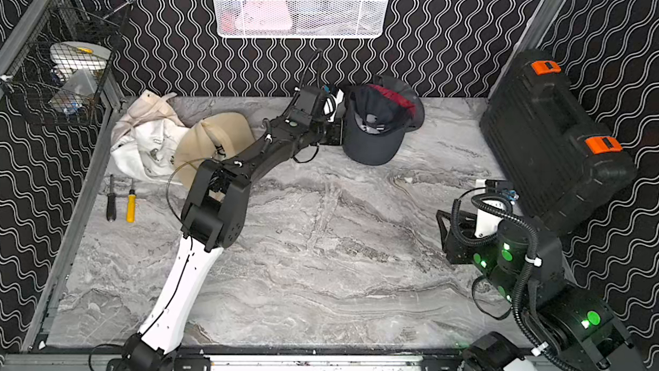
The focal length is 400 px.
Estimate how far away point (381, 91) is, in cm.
115.9
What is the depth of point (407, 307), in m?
0.853
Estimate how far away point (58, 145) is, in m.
0.967
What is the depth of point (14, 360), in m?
0.800
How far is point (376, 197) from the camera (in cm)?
102.2
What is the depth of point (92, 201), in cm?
102.1
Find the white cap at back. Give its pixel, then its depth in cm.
(149, 150), 104.7 cm
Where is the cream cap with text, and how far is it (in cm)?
(149, 106), 115.2 cm
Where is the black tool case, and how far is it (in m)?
(536, 136), 0.891 m
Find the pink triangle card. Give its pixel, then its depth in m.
(266, 9), 0.884 m
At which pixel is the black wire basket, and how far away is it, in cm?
(61, 71), 84.3 cm
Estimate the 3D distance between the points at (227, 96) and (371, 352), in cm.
80.1
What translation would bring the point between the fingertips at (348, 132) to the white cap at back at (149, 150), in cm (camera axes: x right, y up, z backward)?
-52.2, -4.7, -1.8
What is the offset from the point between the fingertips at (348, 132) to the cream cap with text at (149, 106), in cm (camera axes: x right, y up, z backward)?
-55.8, 7.7, -12.3
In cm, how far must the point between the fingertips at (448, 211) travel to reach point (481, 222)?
8.6
